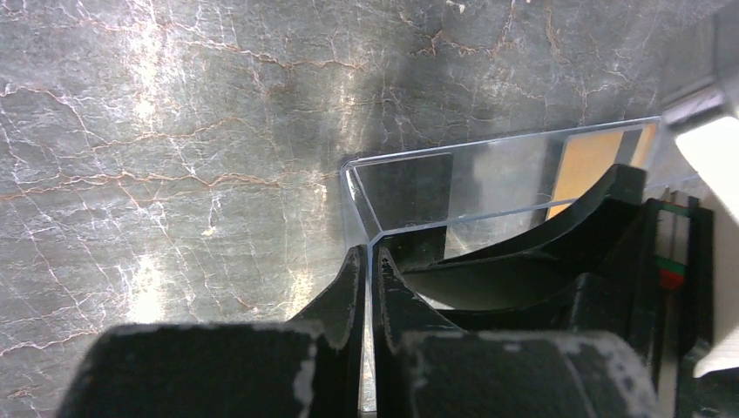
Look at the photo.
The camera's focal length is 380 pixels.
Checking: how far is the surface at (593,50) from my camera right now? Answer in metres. 0.184 metres
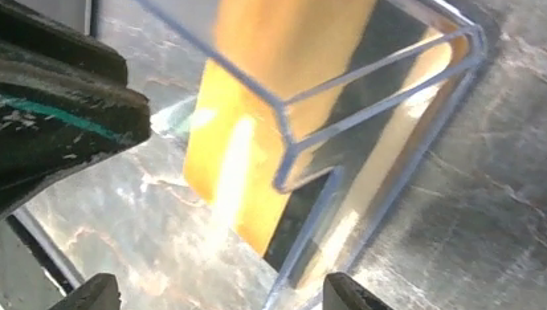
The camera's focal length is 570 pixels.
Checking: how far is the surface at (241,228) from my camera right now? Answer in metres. 0.195 metres
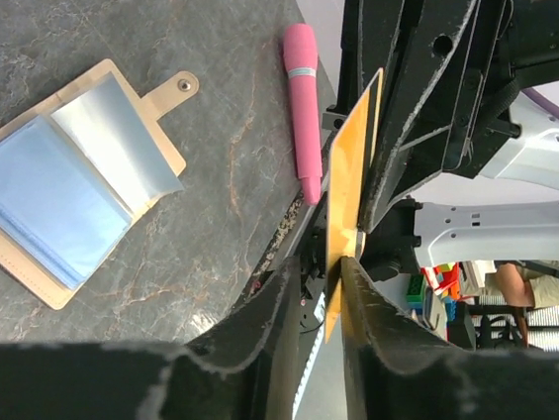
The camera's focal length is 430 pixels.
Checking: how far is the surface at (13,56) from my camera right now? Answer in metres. 0.293 metres
